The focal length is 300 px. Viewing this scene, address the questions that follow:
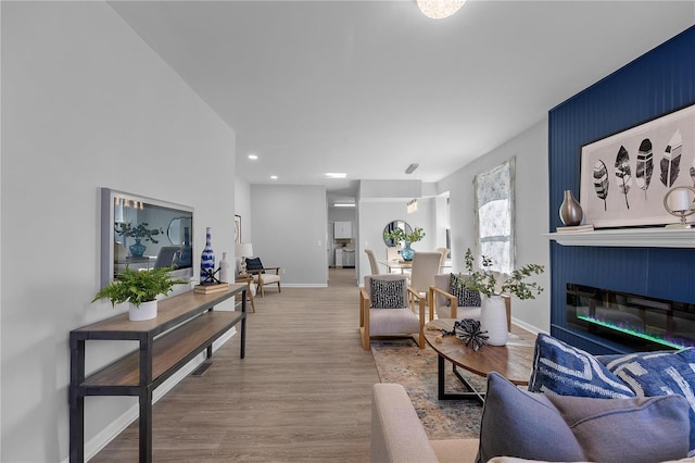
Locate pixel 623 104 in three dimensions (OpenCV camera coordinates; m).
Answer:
(2.42, -1.11, 2.64)

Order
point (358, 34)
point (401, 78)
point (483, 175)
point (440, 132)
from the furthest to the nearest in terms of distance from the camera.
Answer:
1. point (483, 175)
2. point (440, 132)
3. point (401, 78)
4. point (358, 34)

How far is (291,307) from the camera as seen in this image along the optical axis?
5.58 m

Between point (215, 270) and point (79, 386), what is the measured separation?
1.56 m

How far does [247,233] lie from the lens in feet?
24.6

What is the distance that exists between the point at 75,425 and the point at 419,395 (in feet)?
7.11

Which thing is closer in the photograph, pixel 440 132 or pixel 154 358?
pixel 154 358

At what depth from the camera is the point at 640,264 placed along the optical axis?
8.17ft

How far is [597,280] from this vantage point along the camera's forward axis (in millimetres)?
2889

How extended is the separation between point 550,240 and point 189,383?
4091 millimetres

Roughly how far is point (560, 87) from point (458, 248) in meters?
4.02

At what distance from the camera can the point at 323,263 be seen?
25.7 feet

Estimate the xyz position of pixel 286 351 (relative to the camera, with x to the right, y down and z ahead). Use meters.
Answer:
(-0.69, 1.34, 3.37)

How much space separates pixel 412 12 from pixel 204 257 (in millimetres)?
2515

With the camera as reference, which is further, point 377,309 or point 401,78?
point 377,309

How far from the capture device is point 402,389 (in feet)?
4.08

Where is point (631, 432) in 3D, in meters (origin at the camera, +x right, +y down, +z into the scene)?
(0.63, 0.44, 0.67)

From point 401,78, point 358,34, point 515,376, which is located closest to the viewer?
point 515,376

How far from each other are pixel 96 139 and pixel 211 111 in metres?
1.73

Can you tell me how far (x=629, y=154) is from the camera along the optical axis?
2.56m

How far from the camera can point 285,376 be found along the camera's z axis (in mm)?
2762

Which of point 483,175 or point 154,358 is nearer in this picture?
point 154,358

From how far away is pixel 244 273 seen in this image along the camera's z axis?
20.3 ft
